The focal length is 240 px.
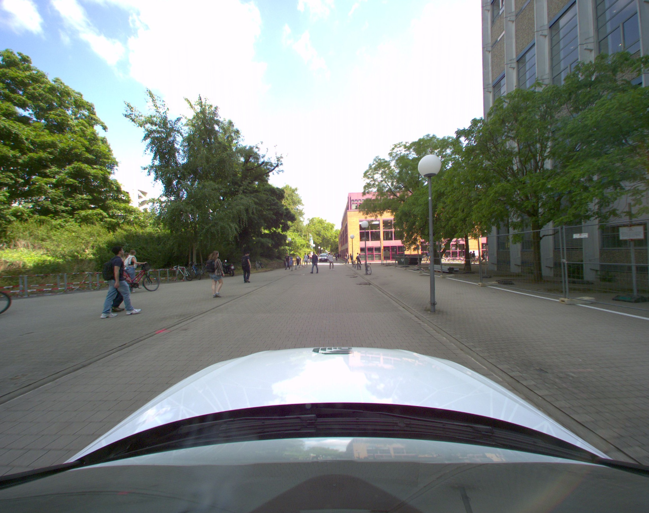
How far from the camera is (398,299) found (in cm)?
798

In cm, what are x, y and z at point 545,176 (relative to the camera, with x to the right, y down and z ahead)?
(637, -227, 714)

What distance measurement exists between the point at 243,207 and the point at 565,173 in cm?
1690

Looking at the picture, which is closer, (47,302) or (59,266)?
(47,302)

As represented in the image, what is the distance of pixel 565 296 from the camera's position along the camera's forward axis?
20.7 ft

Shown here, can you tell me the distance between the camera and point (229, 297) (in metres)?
9.08

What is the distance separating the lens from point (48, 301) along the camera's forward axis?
853cm

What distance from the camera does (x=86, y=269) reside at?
13.1m

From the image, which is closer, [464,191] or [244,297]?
[244,297]

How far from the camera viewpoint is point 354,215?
43.0 meters

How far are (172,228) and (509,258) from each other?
24934mm

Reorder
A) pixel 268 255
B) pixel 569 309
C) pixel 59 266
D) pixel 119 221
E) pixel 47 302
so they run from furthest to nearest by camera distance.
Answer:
1. pixel 268 255
2. pixel 119 221
3. pixel 59 266
4. pixel 47 302
5. pixel 569 309

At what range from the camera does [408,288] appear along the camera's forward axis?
10115 millimetres

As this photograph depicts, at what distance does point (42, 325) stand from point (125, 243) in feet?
40.9

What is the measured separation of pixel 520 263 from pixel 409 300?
1650 cm

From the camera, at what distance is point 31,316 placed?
21.5 ft

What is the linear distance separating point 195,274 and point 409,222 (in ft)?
52.1

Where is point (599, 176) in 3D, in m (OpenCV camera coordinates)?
(6.76, -1.94, 6.06)

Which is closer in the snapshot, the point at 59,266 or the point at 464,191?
the point at 464,191

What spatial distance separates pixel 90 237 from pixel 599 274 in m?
30.5

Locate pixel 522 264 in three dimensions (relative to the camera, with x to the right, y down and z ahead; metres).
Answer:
(14.85, 0.68, 18.61)

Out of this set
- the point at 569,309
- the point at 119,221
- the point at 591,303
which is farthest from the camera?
the point at 119,221

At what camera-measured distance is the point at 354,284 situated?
499 inches
